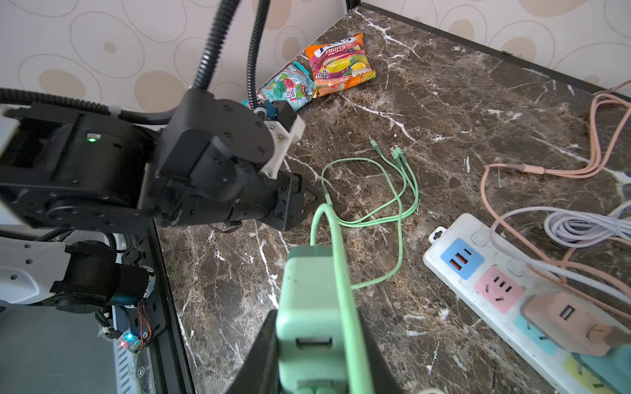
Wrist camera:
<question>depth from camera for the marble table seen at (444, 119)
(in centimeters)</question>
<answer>37.3 cm</answer>
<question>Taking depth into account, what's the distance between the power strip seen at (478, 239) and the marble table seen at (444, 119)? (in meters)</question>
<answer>0.203 m</answer>
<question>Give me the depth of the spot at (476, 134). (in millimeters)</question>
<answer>345 mm</answer>
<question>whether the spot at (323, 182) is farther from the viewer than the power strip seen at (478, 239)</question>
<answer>yes</answer>
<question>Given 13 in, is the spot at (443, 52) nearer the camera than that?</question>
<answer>no</answer>
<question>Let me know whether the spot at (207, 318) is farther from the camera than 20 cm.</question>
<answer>yes</answer>
